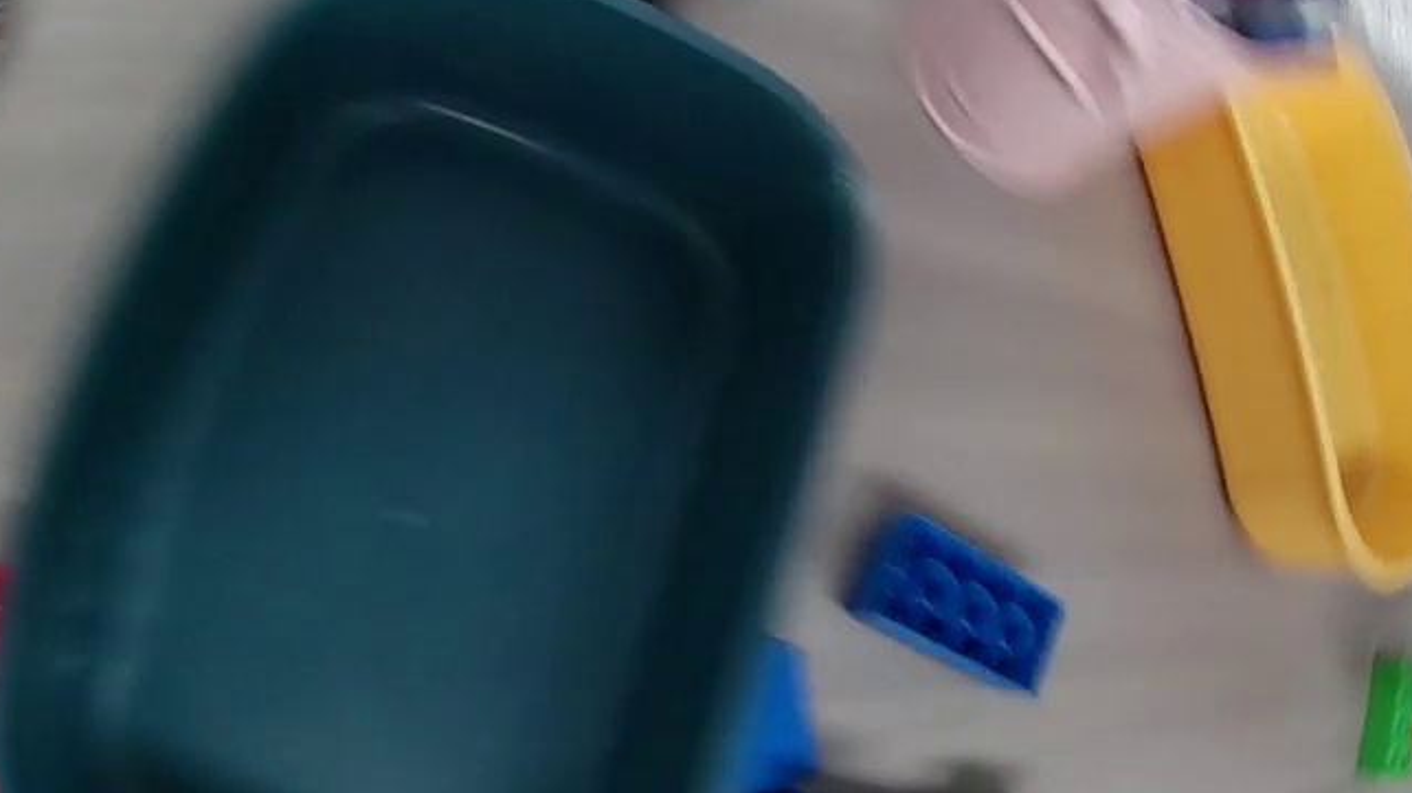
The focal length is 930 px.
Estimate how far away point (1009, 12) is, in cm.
24.7
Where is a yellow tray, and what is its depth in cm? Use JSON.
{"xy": [1331, 295], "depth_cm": 40.8}
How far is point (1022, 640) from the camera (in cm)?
27.8
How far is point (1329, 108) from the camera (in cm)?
37.1
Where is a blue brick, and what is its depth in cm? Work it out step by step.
Location: (929, 587)
Endpoints: (935, 655), (985, 554)
Apparent size = sqrt((985 - 935)^2 + (655 - 554)^2) = 113 px
True size: about 3.4 cm
Depth = focal length * true size / apparent size = 930 * 3.4 / 113 = 28.0 cm
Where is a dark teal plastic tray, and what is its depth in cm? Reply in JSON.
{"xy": [411, 504], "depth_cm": 21.9}
